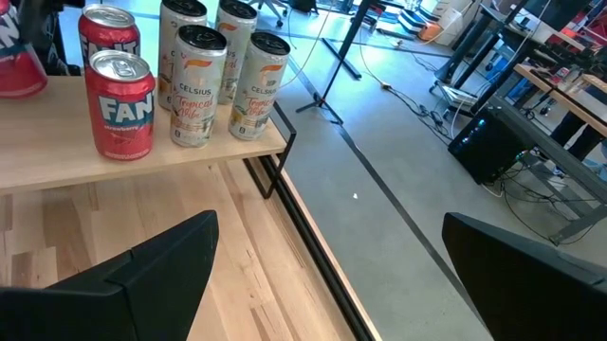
> From the camera's view, can you rule out the red can located at (108, 29) being to the right of the dark-topped can located at (266, 57)?
yes
> After trading the spots of the red can located at (108, 29) and the dark-topped can located at (266, 57), which way would the red can located at (108, 29) have moved in the picture, left or right?
right
> Which side of centre would the shelf board located at (51, 159) appear on in a copy of this photo wrongly mirrored left-to-right twice, left or right?
left
